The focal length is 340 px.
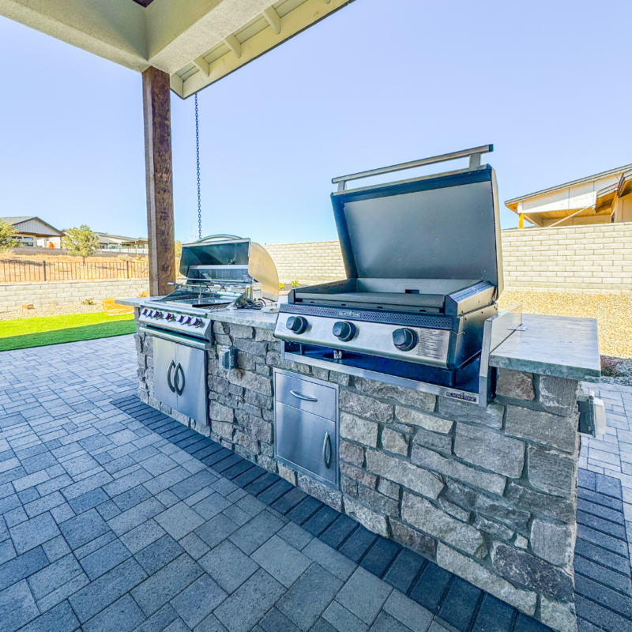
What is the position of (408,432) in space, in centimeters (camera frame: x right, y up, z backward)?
(44, -56, -162)

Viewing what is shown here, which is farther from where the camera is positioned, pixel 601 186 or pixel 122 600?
pixel 601 186

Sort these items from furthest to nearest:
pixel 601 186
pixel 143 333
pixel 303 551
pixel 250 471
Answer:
pixel 601 186 → pixel 143 333 → pixel 250 471 → pixel 303 551

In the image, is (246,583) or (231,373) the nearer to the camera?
(246,583)

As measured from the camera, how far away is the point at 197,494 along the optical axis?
6.97ft

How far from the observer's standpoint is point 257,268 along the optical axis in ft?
8.98

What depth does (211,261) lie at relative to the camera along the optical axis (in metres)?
3.31

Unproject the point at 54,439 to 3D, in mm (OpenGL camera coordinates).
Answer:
(-2167, -1026, -2816)

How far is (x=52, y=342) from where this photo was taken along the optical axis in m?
6.02

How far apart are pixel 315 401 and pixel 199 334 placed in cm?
111

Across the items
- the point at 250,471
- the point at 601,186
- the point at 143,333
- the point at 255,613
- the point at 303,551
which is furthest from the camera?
the point at 601,186

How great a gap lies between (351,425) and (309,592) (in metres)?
0.74

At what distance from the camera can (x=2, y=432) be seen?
2.94 meters

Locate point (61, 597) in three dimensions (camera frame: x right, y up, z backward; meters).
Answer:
(-1.08, -1.20, -1.44)

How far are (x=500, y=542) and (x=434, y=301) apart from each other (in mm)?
1013

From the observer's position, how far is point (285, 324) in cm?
177

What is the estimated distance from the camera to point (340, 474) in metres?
1.92

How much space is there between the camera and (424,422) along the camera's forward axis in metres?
1.55

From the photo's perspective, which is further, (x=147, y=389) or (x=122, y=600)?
(x=147, y=389)

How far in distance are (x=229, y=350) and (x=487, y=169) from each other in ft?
6.09

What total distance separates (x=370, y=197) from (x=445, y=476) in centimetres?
145

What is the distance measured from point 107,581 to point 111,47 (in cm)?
436

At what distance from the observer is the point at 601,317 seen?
5590mm
